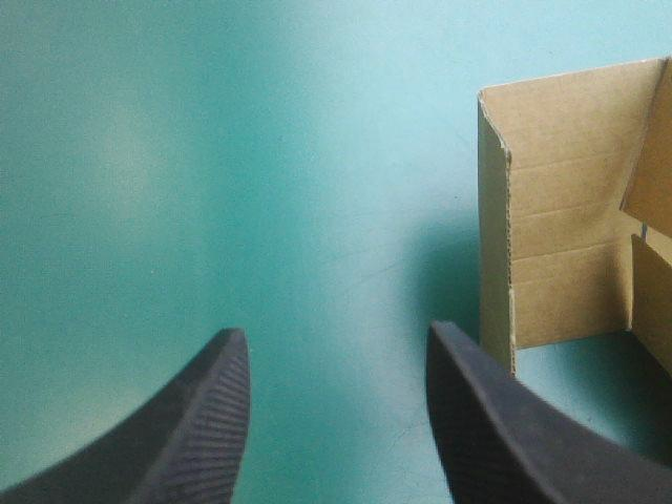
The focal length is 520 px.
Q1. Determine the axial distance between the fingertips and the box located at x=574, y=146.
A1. 17.0 cm.

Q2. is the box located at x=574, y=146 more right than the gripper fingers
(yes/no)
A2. Yes.

